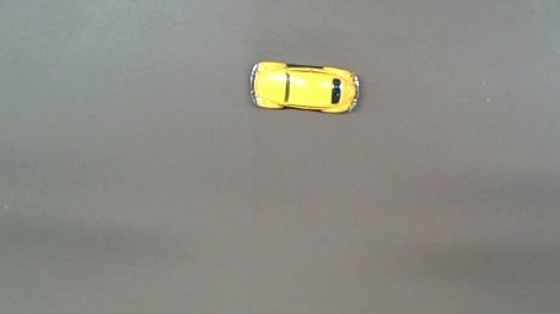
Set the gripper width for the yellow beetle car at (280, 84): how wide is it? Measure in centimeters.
4.4 centimeters
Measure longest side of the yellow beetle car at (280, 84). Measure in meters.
0.111 meters
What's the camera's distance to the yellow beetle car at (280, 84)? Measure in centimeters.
48.1 centimeters
